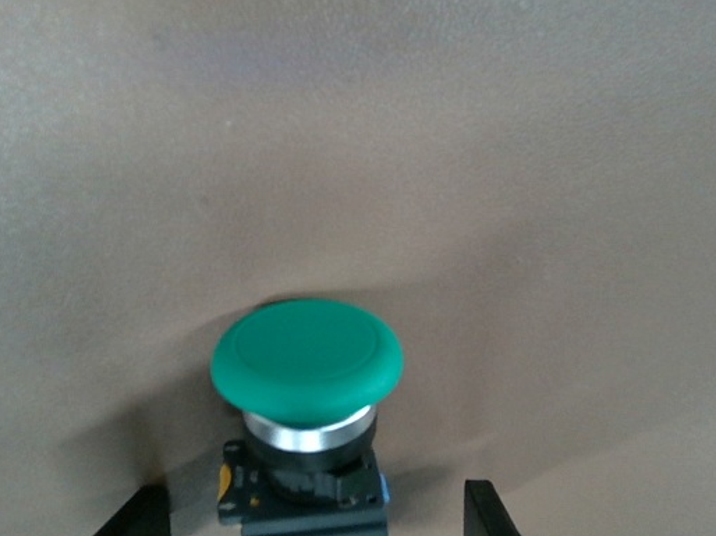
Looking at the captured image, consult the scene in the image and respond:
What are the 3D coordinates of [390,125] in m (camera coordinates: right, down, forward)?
(0.007, -0.030, 0.115)

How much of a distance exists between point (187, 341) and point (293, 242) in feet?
0.112

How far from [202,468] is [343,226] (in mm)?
74

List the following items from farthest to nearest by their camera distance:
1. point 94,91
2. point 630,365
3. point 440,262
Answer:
1. point 630,365
2. point 440,262
3. point 94,91

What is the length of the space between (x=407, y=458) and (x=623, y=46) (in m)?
0.114

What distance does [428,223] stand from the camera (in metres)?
0.125

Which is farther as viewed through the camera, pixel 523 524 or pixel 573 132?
pixel 523 524

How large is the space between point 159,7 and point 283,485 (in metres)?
0.097

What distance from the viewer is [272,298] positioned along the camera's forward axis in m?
0.125

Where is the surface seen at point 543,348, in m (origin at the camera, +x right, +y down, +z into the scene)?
(0.049, 0.021, 0.142)

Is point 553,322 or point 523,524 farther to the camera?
point 523,524

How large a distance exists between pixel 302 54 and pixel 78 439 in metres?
0.104

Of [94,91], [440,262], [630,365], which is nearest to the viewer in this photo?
[94,91]

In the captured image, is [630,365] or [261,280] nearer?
[261,280]

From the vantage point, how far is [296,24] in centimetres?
10.5

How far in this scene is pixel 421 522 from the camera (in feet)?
0.517

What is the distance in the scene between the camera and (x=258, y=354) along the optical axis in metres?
0.107

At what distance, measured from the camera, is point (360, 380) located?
10.4cm

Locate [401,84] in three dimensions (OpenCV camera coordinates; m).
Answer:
(0.009, -0.038, 0.113)

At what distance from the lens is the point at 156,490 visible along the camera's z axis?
5.59 inches

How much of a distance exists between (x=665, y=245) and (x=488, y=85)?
0.064m

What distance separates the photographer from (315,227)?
120mm

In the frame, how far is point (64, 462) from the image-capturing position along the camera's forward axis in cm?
13.0
